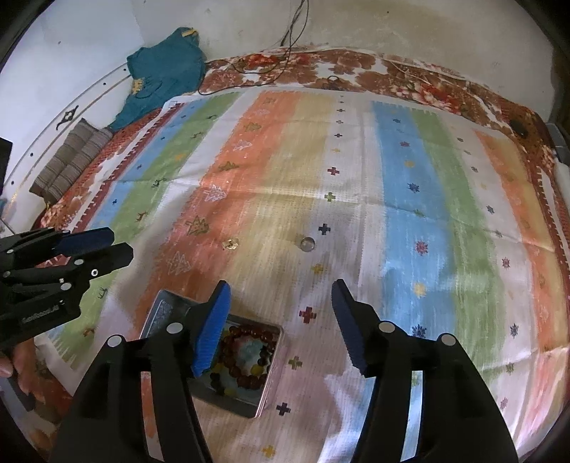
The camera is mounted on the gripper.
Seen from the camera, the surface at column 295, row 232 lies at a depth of 29.7 cm.
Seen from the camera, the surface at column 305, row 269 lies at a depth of 26.8 cm.
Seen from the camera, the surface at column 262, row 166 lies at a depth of 37.6 cm.
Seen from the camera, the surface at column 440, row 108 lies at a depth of 47.4 cm.
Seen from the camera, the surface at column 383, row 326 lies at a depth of 7.6 cm.
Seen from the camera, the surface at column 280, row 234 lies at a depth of 30.0 cm.
